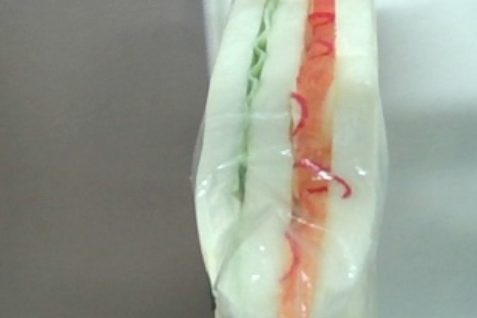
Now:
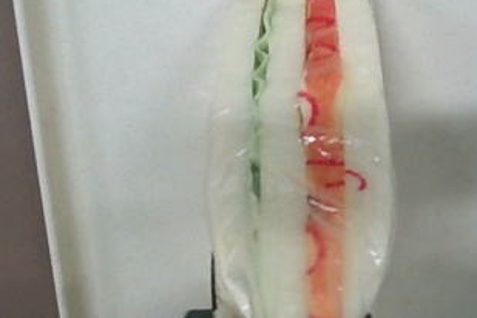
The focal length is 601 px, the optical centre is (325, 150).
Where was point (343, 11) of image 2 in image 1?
moved
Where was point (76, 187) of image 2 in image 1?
hidden
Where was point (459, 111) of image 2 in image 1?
out of view
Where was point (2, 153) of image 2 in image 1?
[182, 117]
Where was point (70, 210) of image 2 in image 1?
hidden
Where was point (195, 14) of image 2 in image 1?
hidden
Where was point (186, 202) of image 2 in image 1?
hidden
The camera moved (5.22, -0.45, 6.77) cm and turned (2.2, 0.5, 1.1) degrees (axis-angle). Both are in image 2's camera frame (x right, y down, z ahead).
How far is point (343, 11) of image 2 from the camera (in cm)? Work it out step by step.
Same point in image 1: it moved, so can't triangulate
Depth ~ 17.4 cm
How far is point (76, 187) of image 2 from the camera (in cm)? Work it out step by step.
Same point in image 1: hidden, so can't triangulate
Depth ~ 23.2 cm
